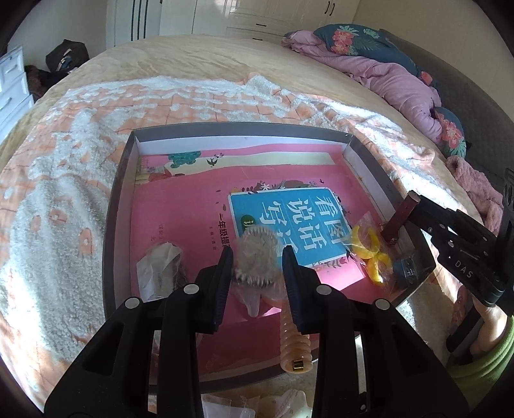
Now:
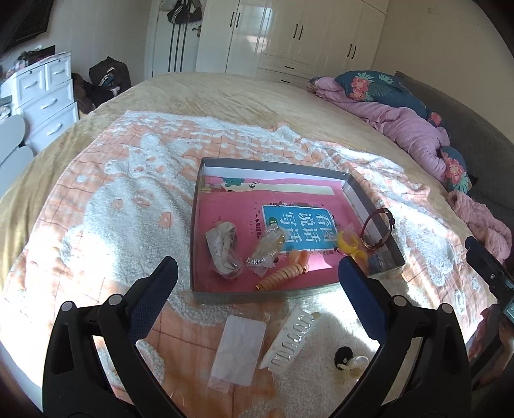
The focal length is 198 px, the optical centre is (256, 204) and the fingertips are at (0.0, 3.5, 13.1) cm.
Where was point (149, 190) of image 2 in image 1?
[68, 195]
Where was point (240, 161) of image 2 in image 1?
[193, 127]
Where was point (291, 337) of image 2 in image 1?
out of view
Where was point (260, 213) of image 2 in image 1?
[226, 210]
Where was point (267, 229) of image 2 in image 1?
[240, 238]
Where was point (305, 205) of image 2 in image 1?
[298, 185]
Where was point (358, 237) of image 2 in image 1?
[378, 231]
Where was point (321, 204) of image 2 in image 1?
[320, 181]
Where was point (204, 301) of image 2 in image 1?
[152, 395]
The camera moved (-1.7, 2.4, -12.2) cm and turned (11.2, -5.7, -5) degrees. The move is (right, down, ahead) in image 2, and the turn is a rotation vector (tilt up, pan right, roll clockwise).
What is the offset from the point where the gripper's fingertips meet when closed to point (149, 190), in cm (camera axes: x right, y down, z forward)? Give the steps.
Match in image 1: (68, 195)
Lens distortion: too large to triangulate
Depth by eye ≈ 27.9 cm
Right of the camera ≈ -16.9 cm
Down from the camera ≈ -2.2 cm
Offset = (right, down, depth) - fingertips = (-16.9, -2.2, 27.9) - (0.0, 3.5, 13.1) = (-16.9, -5.7, 14.8) cm
Between the fingers? no
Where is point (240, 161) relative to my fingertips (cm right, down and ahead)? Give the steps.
Match in image 1: (193, 127)
Lens distortion: too large to triangulate
Depth by eye ≈ 33.4 cm
Right of the camera ≈ -2.8 cm
Down from the camera ≈ -7.4 cm
Offset = (right, down, depth) - fingertips = (-2.8, -7.4, 33.4) - (0.0, 3.5, 13.1) = (-2.8, -10.9, 20.3) cm
Between the fingers? no
